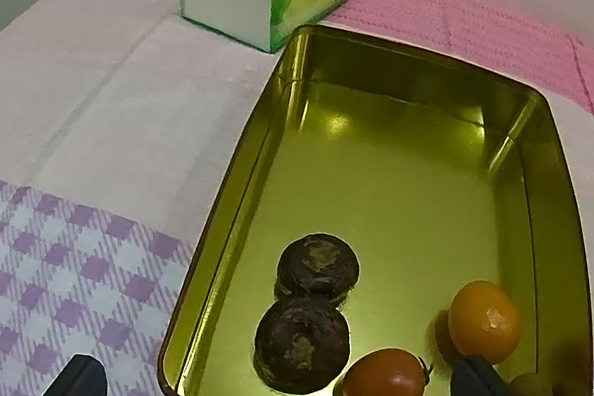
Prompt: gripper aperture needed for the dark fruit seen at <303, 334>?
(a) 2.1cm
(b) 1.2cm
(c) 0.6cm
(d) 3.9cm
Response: (d) 3.9cm

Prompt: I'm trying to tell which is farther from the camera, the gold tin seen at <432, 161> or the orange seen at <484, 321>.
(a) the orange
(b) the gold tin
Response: (b) the gold tin

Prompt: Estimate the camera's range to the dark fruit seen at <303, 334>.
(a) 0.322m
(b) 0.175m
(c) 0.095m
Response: (b) 0.175m

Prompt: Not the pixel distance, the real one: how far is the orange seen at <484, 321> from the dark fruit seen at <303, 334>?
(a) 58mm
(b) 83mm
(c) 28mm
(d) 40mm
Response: (b) 83mm

